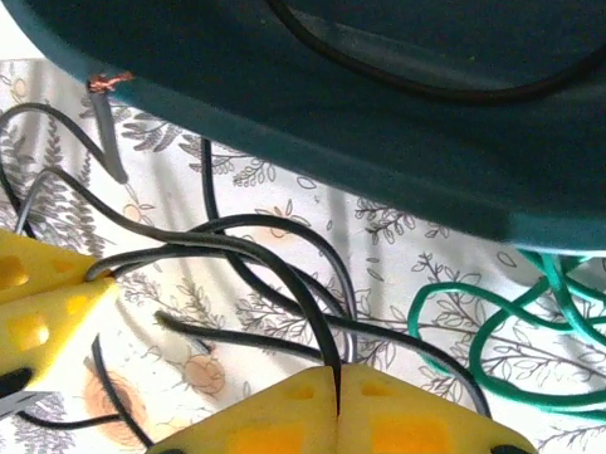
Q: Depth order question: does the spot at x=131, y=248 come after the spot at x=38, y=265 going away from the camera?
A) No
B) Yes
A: B
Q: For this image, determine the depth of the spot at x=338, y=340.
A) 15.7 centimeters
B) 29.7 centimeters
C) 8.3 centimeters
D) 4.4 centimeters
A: A
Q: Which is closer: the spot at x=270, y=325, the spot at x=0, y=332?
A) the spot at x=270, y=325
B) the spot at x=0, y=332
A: B
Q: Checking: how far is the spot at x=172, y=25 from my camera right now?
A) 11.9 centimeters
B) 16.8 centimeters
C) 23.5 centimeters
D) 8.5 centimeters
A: A
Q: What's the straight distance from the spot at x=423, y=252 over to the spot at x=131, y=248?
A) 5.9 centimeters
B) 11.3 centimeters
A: B
